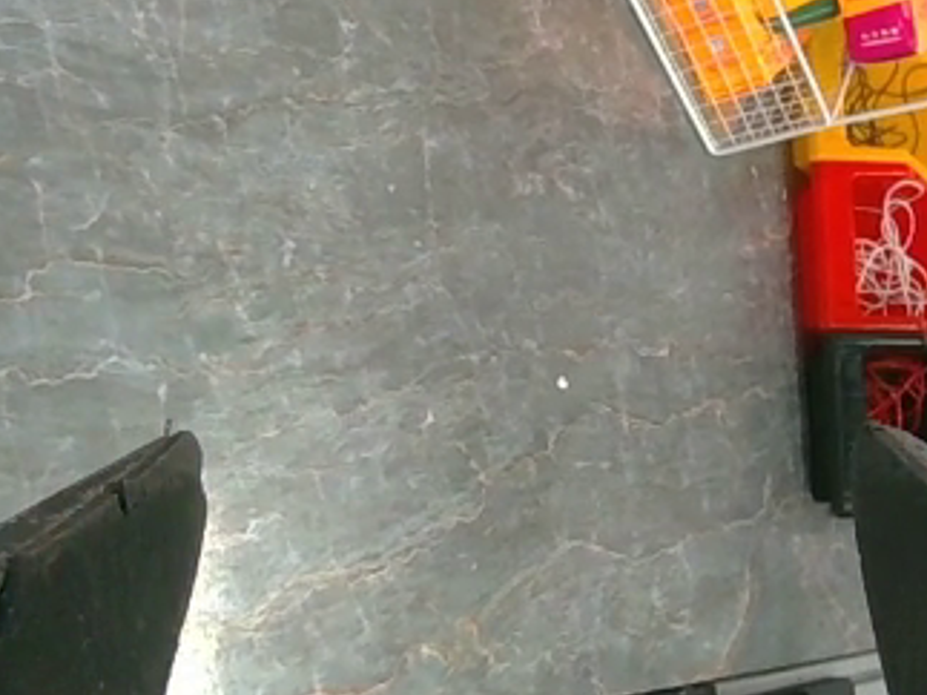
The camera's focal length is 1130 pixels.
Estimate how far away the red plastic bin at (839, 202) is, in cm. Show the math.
Real size ≈ 11.8 cm
Edge pixels: (885, 165), (885, 331)
Size in pixels = 331 - 165 = 166 px
Depth = focal length · real size / size in pixels = 1130 · 11.8 / 166 = 80.3 cm
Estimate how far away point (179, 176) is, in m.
0.384
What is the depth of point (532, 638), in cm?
49.7
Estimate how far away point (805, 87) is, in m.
0.678
